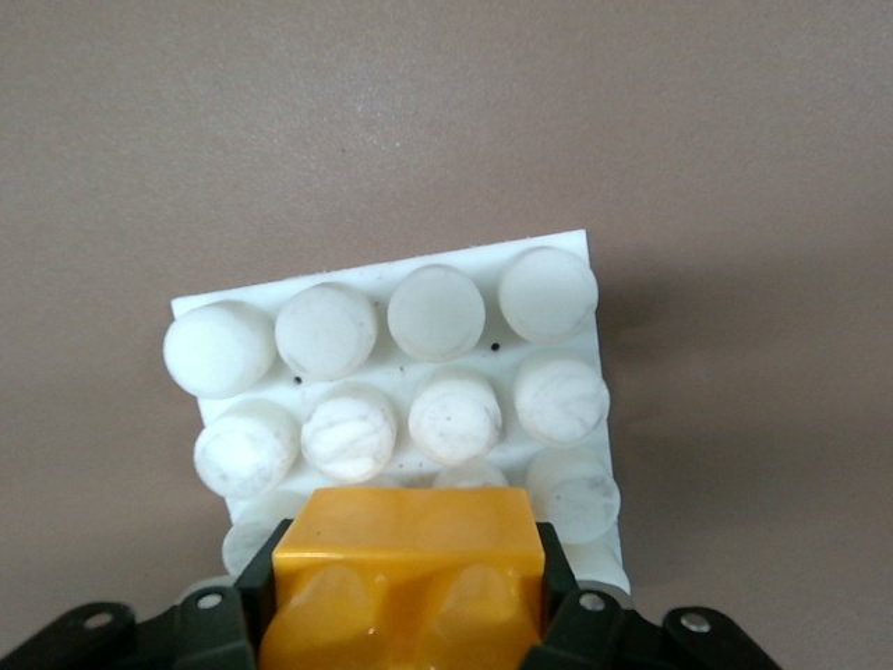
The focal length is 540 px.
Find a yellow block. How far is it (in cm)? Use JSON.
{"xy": [398, 578], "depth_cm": 11.3}
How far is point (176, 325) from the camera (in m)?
0.147
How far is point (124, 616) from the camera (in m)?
0.106
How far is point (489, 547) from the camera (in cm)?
11.7
